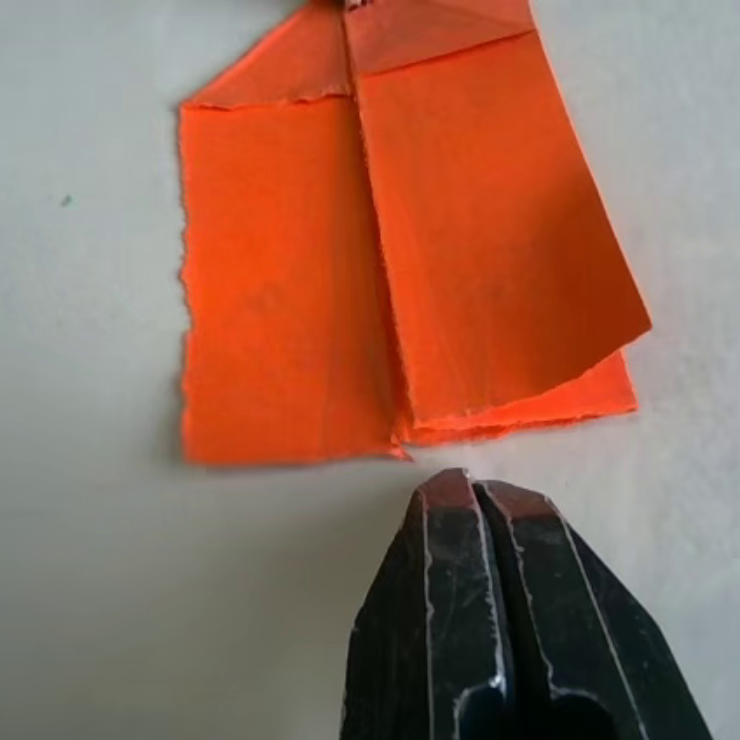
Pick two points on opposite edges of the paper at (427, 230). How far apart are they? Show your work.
Physical size ≈ 7.7 cm
Endpoints: (186, 233), (609, 228)
Size in the image = √((609 - 186)² + (233 - 228)²) = 423 px
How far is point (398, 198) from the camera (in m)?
0.121
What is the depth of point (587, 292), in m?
0.112
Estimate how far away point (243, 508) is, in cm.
10.9
